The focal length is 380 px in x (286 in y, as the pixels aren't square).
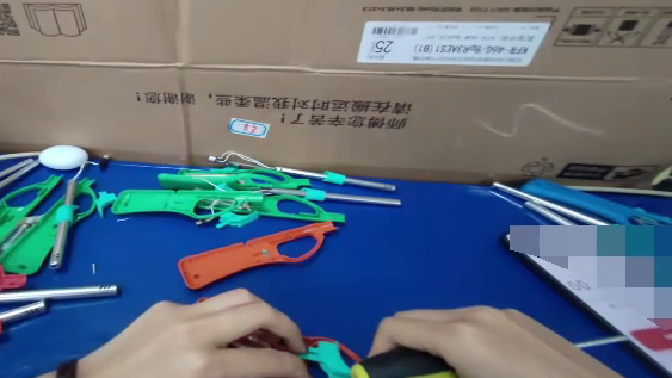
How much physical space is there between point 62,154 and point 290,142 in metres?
0.28

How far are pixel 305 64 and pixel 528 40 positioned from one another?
0.607ft

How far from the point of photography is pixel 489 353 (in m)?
0.22

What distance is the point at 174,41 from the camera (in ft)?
1.04

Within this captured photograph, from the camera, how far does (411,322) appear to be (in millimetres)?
246

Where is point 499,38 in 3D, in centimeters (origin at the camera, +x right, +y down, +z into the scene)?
(13.5, -17.1, 35.3)

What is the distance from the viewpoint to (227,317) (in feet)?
0.74

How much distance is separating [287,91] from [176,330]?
28.4 centimetres

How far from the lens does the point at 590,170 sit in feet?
1.71

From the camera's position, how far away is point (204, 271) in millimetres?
320

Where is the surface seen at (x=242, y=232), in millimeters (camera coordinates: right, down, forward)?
(-89, 55, 366)

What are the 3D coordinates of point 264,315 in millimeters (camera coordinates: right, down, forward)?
(-43, 94, 236)

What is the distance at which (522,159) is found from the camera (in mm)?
493

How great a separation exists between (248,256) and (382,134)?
0.22 m

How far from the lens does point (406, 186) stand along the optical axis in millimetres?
487

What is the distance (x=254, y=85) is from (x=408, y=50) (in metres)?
0.15

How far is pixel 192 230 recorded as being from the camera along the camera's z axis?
0.35 m

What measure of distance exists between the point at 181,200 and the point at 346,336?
20.3cm
